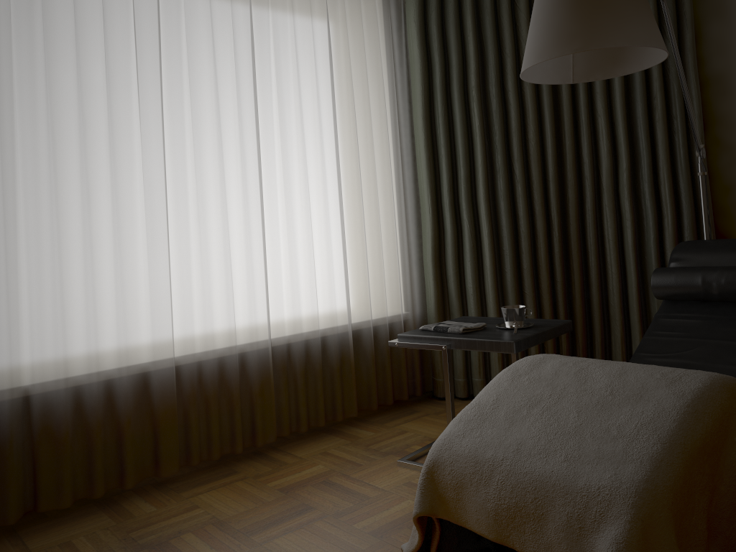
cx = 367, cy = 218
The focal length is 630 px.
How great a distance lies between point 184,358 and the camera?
2589mm

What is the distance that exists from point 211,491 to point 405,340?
926mm

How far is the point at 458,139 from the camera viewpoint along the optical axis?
11.2 ft

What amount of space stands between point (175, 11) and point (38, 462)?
5.89 feet

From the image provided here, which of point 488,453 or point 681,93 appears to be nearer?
point 488,453

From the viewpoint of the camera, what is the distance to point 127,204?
97.5 inches

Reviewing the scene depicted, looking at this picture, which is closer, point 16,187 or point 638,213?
point 16,187

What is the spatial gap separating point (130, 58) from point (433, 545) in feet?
6.74

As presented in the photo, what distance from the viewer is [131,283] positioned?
2.47 meters

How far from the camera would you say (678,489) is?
1.33 m

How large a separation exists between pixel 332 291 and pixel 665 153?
1891mm

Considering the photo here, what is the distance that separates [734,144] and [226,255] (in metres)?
2.73

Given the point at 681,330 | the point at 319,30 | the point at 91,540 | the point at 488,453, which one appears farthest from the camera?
the point at 319,30

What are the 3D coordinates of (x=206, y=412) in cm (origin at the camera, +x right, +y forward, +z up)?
(-67, 263, -81)

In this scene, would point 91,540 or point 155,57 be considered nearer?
point 91,540

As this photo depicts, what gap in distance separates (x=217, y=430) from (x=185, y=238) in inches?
31.8

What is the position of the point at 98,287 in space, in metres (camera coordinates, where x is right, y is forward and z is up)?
(-1.01, 2.38, -0.26)

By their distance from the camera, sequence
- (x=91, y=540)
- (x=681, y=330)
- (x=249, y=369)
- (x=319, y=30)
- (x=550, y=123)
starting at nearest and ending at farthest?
(x=91, y=540)
(x=681, y=330)
(x=249, y=369)
(x=319, y=30)
(x=550, y=123)

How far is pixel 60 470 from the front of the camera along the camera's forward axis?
2.23 m

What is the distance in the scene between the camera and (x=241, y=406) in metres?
2.75

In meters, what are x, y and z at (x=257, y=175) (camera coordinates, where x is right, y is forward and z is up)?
(-0.49, 2.85, 0.19)

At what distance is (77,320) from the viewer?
2340mm

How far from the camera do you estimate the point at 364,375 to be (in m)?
3.21
